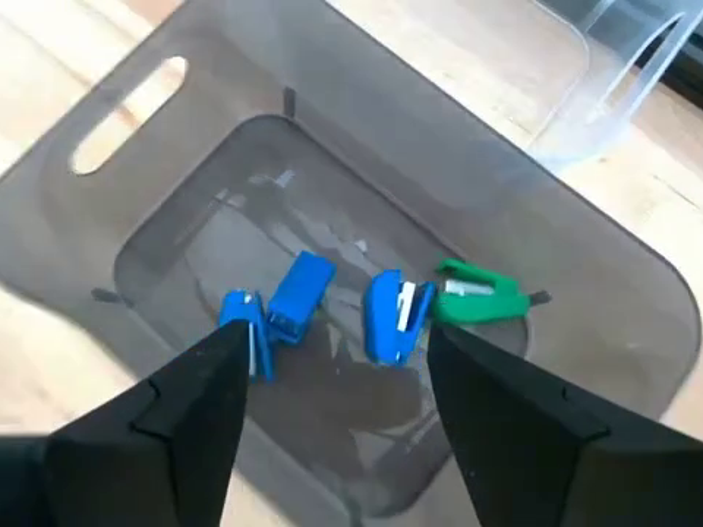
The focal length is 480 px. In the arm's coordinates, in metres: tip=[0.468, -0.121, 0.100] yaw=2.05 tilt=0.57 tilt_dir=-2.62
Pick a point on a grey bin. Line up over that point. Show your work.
Grey bin: at (69, 163)
Where the gripper would land: (331, 355)
Offset right in the image ≈ -0.092 m
Offset up in the image ≈ 0.064 m
Image right, in the arm's axes = (cos(yaw), sin(yaw)) = (cos(2.05), sin(2.05)) = (-0.461, 0.887)
Image up, in the arm's axes = (-sin(yaw), cos(yaw)) = (-0.887, -0.461)
Move = offset right × image right + offset up × image up = -0.092 × (-0.461, 0.887) + 0.064 × (-0.887, -0.461) = (-0.014, -0.111) m
Target = tip + move = (0.468, -0.121) + (-0.014, -0.111) = (0.454, -0.232) m
Length of the move = √((-0.014)² + (-0.111)²) = 0.112 m
Lined up before moving (within 0.02 m)? 0.112 ≥ 0.02, so no
